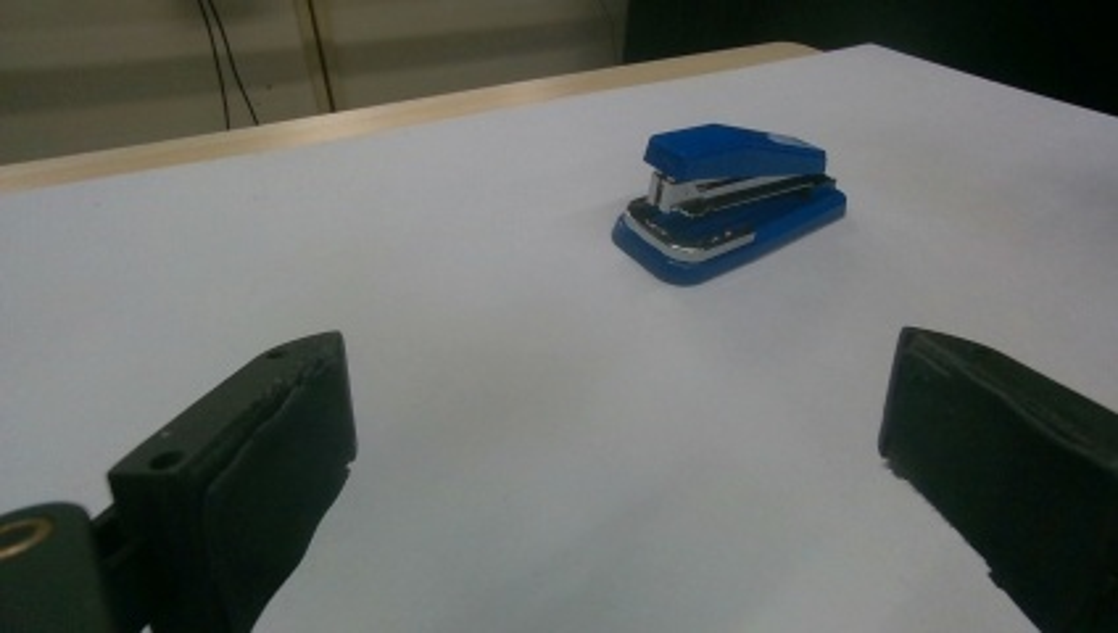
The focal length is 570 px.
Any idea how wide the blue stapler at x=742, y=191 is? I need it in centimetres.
approximately 6.7 cm
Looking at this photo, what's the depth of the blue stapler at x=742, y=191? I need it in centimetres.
approximately 28.1 cm
